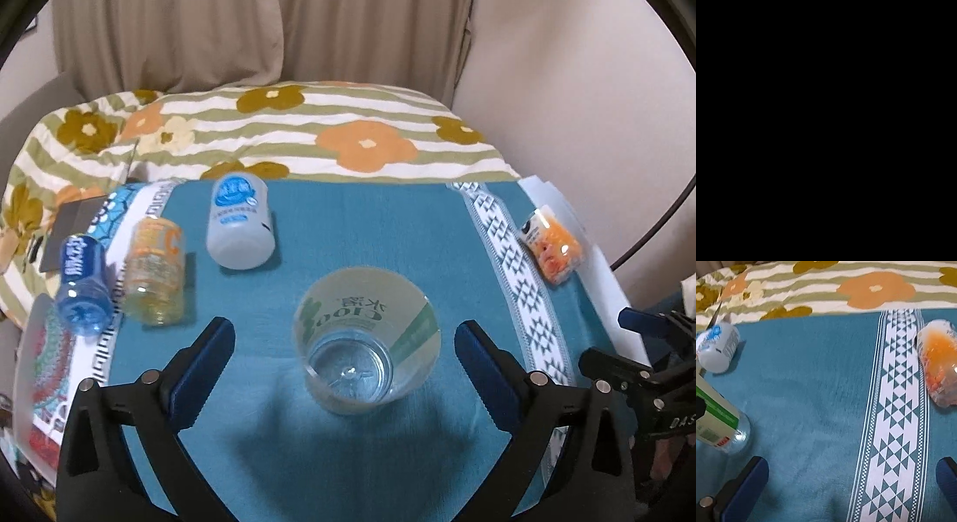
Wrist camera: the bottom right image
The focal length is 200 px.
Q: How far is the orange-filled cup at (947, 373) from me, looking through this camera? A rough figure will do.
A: 16cm
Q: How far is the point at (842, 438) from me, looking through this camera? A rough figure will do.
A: 21cm
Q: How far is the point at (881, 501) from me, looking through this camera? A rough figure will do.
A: 16cm
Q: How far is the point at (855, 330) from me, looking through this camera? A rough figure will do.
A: 29cm
